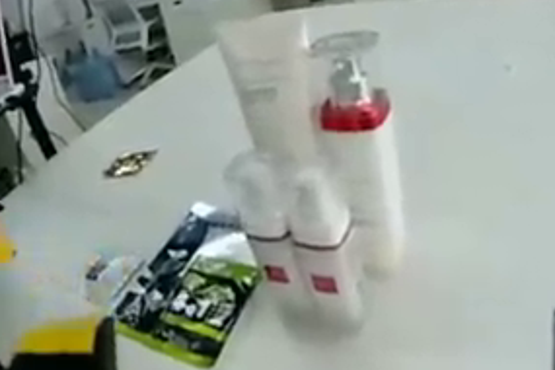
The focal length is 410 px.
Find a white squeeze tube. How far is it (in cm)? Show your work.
Position in the image: (326, 256)
Edges: (294, 254), (352, 245)
Apparent size = sqrt((352 - 294)^2 + (254 - 245)^2) = 59 px
True size: about 3.1 cm
Depth = focal length * true size / apparent size = 410 * 3.1 / 59 = 21.5 cm
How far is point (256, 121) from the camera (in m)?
0.25
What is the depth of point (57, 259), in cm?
34.7
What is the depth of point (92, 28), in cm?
332.4
